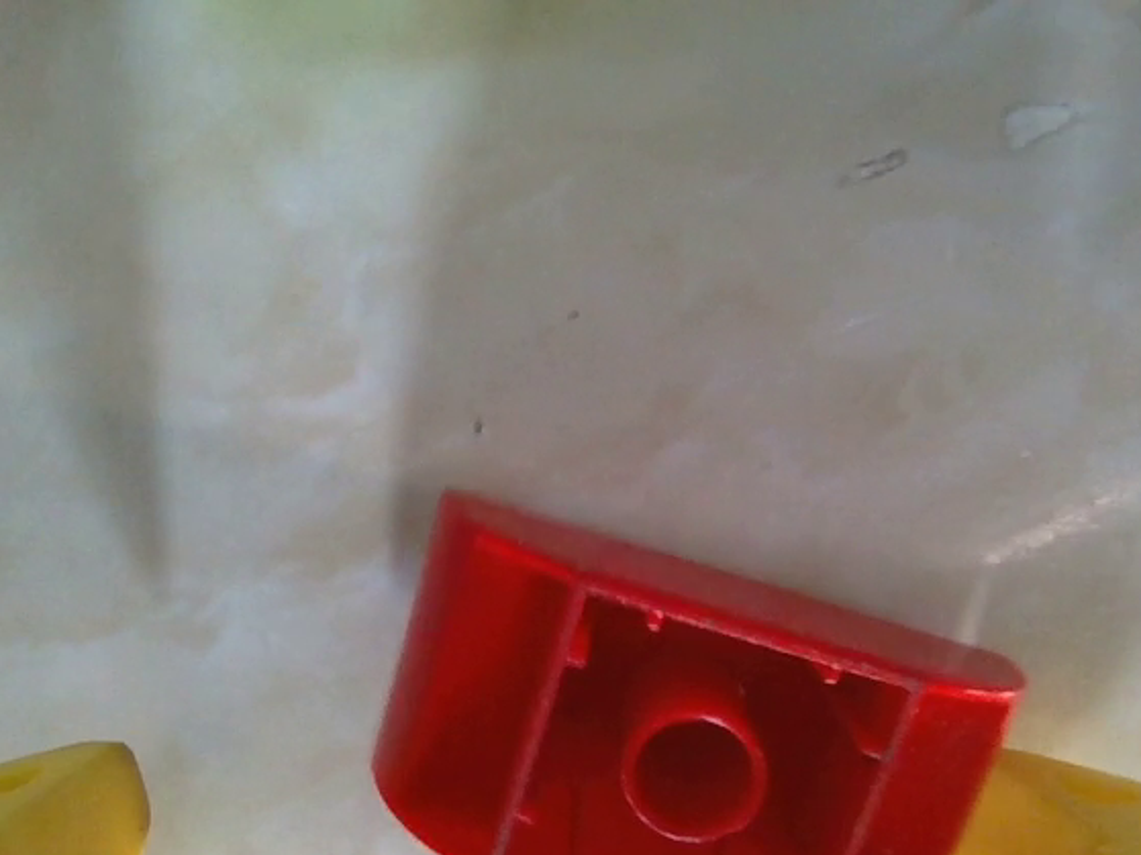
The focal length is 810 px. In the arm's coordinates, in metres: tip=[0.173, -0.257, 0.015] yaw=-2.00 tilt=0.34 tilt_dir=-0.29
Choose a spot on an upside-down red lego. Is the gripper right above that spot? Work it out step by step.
Upside-down red lego: pixel (695, 766)
Spot straight below the gripper: (544, 789)
Error right in the picture ~ 0.016 m
Error up in the picture ~ 0.008 m
Picture right, in the arm's axes = (cos(yaw), sin(yaw)) = (cos(-2.00), sin(-2.00)) = (-0.416, -0.909)
Picture up, in the arm's axes = (-sin(yaw), cos(yaw)) = (0.909, -0.416)
Move = error right * picture right + error up * picture up = 0.016 * (-0.416, -0.909) + 0.008 * (0.909, -0.416) = (0.001, -0.018) m
Target = tip + move = (0.173, -0.257) + (0.001, -0.018) = (0.174, -0.275) m
Distance to move = sqrt(0.001**2 + (-0.018)**2) = 0.018 m
Lined up (within 0.02 m)? 0.018 < 0.02, so yes
